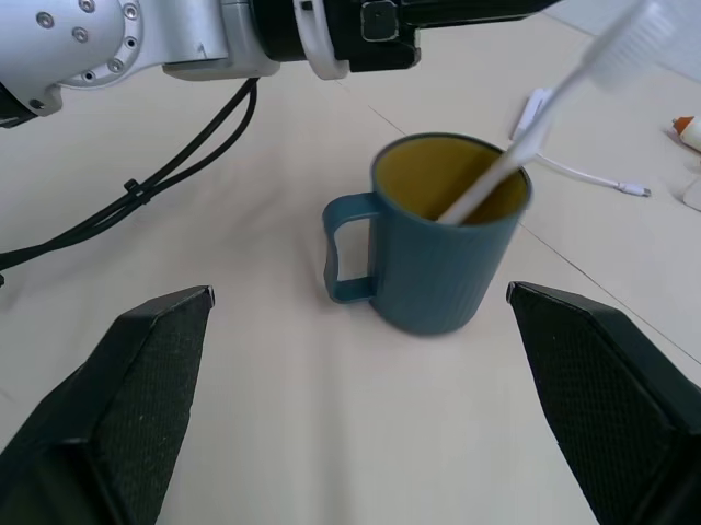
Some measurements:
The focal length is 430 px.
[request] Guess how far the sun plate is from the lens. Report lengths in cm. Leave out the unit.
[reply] not in view
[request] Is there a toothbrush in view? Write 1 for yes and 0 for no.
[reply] 1
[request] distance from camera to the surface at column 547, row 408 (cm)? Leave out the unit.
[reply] 8.7
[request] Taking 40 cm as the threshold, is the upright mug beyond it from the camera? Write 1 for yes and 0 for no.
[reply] 0
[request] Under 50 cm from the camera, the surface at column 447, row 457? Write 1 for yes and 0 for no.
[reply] 1
